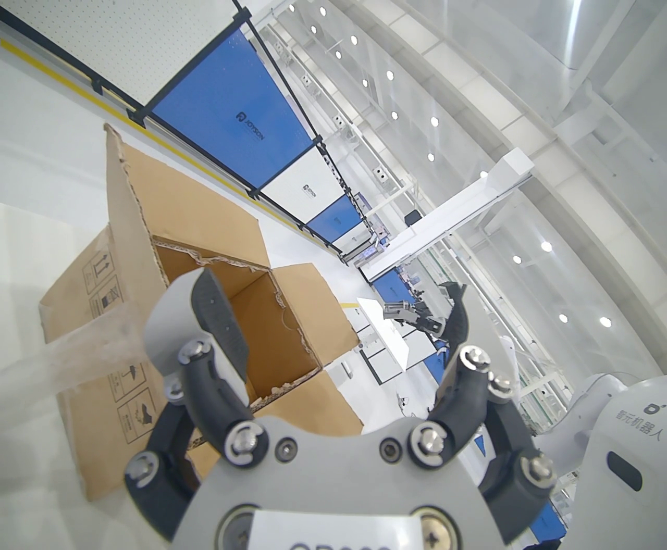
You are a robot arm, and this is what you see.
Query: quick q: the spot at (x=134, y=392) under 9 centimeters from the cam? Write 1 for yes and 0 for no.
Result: 0
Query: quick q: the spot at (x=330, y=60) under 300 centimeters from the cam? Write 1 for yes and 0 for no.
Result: 0
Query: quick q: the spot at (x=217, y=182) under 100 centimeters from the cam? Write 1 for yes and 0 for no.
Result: 0
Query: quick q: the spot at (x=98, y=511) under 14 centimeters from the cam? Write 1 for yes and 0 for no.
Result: 0
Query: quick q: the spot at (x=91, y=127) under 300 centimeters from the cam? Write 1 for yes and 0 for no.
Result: 1
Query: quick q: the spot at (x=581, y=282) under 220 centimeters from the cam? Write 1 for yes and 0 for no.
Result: 0
